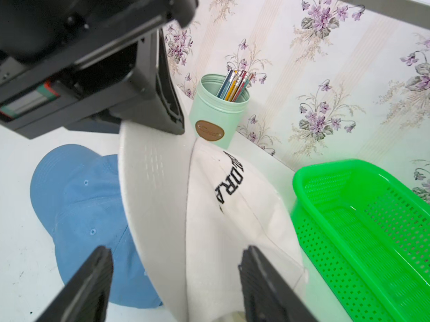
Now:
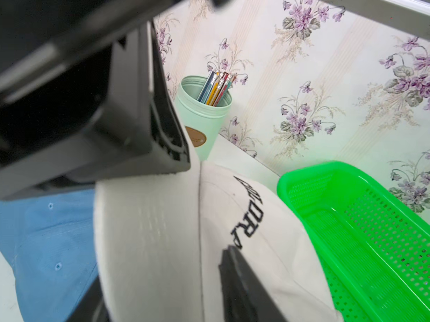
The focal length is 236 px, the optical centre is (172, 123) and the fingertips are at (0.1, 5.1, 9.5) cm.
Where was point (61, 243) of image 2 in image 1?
[95, 213]
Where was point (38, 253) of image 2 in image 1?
[76, 221]
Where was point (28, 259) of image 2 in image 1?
[67, 226]
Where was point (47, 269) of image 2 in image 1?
[83, 234]
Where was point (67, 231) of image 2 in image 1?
[100, 203]
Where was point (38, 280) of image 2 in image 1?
[75, 243]
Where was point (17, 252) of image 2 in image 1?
[57, 220]
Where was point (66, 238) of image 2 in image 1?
[99, 209]
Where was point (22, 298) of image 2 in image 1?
[60, 259]
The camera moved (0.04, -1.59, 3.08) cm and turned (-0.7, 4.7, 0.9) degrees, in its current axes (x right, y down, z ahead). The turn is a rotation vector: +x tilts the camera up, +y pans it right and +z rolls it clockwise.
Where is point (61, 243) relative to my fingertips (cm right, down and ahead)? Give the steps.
Match in image 1: (95, 213)
Lens distortion: small
Corrected for the turn = (95, 213) rotated by (0.7, -4.7, -0.9) degrees = (75, 214)
Parallax in y = 214 - 243 = -29 px
Pixels from centre = 214 - 123 = 91 px
Depth = (focal length * move down - pixels from centre * move ahead) / parallax = (236 * (-1.59) - 91 * 3.08) / (-29) = (-375.24 - 280.28) / (-29) = -655.52 / (-29) = 22.6 cm
Right of the camera ≈ -10.7 cm
Down from the camera ≈ 10.8 cm
From the fingertips = (right, down, depth) - fingertips = (-10.7, 10.8, 22.6) - (0.1, 5.1, 9.5) = (-10.8, 5.7, 13.1) cm
Between the fingers? no
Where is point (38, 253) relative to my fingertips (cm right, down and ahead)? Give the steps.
Match in image 1: (76, 221)
Lens distortion: small
Corrected for the turn = (76, 221) rotated by (0.7, -4.7, -0.9) degrees = (55, 223)
Parallax in y = 223 - 253 = -30 px
Pixels from centre = 223 - 123 = 100 px
Depth = (focal length * move down - pixels from centre * move ahead) / parallax = (236 * (-1.59) - 100 * 3.08) / (-30) = (-375.24 - 308) / (-30) = -683.24 / (-30) = 22.8 cm
Right of the camera ≈ -13.0 cm
Down from the camera ≈ 11.8 cm
From the fingertips = (right, down, depth) - fingertips = (-13.0, 11.8, 22.8) - (0.1, 5.1, 9.5) = (-13.1, 6.7, 13.3) cm
Between the fingers? no
